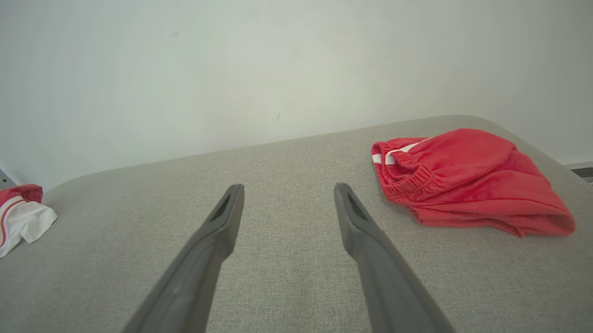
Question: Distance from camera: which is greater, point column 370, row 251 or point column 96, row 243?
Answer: Point column 96, row 243.

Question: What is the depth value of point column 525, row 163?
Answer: 9.1 inches.

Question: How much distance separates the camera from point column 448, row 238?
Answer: 8.4 inches.

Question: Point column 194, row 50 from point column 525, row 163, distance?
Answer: 24.5 inches.

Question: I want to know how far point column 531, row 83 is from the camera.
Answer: 20.1 inches.

